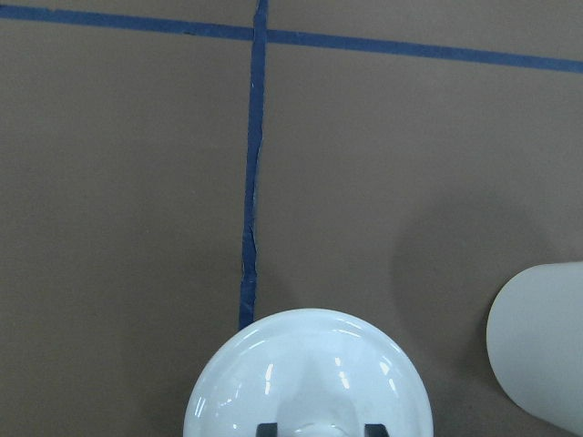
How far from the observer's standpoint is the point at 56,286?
9.67 inches

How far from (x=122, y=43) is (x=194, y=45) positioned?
45 millimetres

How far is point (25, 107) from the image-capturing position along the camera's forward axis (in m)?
0.258

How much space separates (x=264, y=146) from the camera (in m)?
0.273

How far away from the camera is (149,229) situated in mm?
256

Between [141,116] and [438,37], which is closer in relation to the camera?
[141,116]

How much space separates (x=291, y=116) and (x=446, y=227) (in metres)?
0.126

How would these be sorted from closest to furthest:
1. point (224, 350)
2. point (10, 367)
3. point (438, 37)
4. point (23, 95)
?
point (224, 350) < point (10, 367) < point (23, 95) < point (438, 37)

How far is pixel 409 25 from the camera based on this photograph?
0.298 metres

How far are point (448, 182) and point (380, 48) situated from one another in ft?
0.340

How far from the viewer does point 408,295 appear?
270mm

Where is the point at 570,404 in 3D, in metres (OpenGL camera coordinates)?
(0.133, -0.088, -0.201)

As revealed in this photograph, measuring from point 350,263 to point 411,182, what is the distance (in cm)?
6.9

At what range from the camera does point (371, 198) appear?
27.6cm

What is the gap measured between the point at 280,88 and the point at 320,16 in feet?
0.200

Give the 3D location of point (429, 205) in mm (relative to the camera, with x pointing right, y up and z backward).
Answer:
(91, 10, -280)

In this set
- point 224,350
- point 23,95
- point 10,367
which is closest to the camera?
point 224,350

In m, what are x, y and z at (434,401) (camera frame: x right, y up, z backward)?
(0.089, -0.113, -0.263)

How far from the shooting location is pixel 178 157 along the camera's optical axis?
0.264 metres

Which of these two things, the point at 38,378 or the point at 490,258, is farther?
the point at 490,258

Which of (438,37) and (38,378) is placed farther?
(438,37)

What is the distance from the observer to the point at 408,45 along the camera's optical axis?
29.5cm

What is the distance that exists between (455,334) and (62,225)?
0.251 metres
